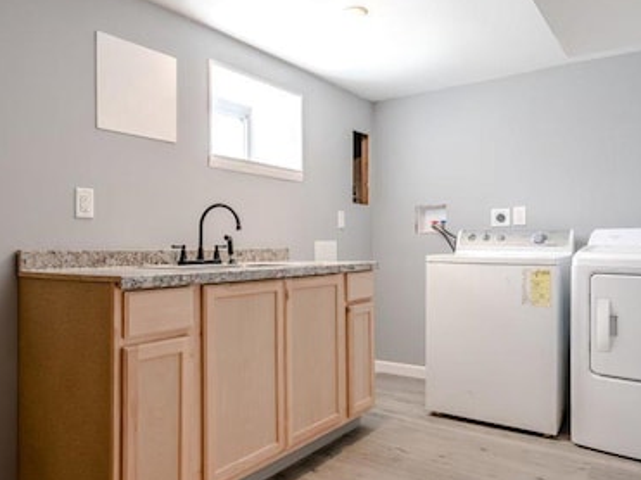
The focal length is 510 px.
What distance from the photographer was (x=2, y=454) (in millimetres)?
1785

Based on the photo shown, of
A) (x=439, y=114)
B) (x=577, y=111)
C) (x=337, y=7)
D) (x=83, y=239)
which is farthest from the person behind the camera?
(x=439, y=114)

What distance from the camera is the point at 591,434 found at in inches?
95.5

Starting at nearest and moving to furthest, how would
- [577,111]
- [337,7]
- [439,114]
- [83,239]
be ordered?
1. [83,239]
2. [337,7]
3. [577,111]
4. [439,114]

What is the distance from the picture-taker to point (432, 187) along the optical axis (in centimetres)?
383

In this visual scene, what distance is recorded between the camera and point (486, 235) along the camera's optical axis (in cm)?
332

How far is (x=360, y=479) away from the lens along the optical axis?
2099mm

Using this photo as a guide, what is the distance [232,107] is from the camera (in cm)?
320

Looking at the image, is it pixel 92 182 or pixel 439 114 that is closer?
pixel 92 182

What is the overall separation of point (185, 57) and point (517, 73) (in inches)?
83.9

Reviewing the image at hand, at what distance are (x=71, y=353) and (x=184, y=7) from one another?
1.72 meters

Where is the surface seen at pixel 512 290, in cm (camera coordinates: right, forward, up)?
(102, 272, -28)

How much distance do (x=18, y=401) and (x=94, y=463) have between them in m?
0.58

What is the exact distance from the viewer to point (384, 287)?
13.2ft

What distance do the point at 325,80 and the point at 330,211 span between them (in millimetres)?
892

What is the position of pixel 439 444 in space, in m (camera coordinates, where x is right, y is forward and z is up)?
(0.60, 2.50, -1.04)

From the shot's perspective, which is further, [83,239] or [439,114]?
[439,114]

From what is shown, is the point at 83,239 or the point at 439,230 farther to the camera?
the point at 439,230

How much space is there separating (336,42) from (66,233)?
69.7 inches

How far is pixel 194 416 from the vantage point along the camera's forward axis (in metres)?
1.69

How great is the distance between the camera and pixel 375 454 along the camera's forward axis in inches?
93.2

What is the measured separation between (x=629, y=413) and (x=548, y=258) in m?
0.84

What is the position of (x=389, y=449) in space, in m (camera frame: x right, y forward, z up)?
(0.34, 2.43, -1.04)
